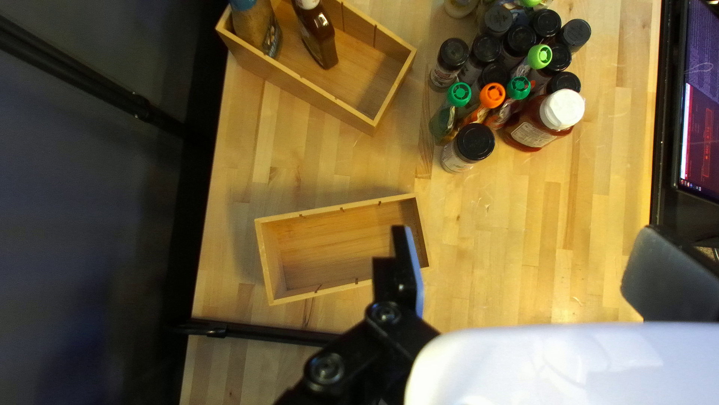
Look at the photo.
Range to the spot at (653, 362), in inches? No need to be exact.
3 in
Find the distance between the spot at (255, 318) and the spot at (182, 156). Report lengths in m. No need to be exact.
0.43 m
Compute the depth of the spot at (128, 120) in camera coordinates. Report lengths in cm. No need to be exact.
70 cm
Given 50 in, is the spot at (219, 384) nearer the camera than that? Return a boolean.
true
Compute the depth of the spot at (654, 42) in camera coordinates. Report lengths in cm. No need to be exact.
70 cm
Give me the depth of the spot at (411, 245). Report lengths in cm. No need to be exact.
13 cm
